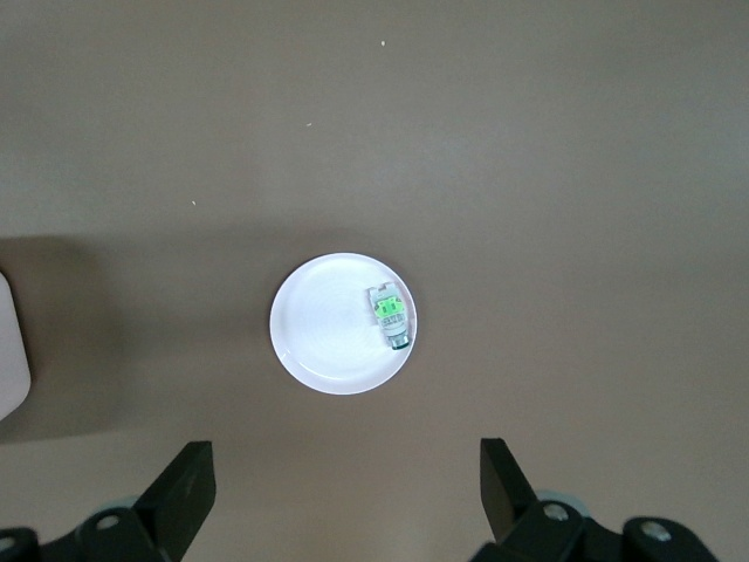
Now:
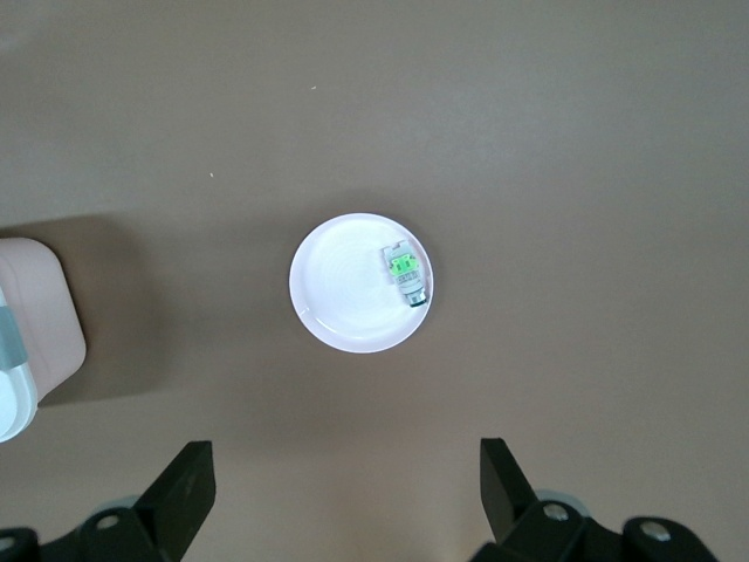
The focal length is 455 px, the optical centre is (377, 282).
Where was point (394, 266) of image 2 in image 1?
[380, 308]
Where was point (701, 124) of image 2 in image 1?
[666, 191]
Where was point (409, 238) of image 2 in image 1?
[395, 280]
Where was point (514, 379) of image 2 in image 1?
[488, 423]
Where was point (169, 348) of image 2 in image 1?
[129, 384]
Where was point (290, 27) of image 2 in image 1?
[290, 62]
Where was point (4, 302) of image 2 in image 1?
out of view
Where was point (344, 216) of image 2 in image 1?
[331, 254]
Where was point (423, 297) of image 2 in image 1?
[405, 341]
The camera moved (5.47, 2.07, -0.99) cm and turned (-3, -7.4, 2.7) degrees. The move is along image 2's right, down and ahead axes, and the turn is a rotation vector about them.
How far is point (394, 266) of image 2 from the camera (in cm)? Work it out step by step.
Match in image 1: (380, 308)
Lens distortion: small
Corrected for the turn = (380, 308) rotated by (3, 7.4, -2.7) degrees = (440, 283)
Disparity in x = 440 − 394 = 46 px
Pixels from centre = 440 − 377 = 63 px
Depth = (focal length × move right − pixels from centre × move ahead) / disparity = (455 × 5.47 − 63 × (-0.99)) / 46 = (2488.85 − (-62.37)) / 46 = 2551.22 / 46 = 55.5 cm
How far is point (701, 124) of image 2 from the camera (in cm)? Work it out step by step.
Match in image 1: (666, 191)
Lens distortion: small
Corrected for the turn = (666, 191) rotated by (3, 7.4, -2.7) degrees = (755, 139)
Disparity in x = 755 − 701 = 54 px
Pixels from centre = 755 − 377 = 378 px
Depth = (focal length × move right − pixels from centre × move ahead) / disparity = (455 × 5.47 − 378 × (-0.99)) / 54 = (2488.85 − (-374.22)) / 54 = 2863.07 / 54 = 53.0 cm
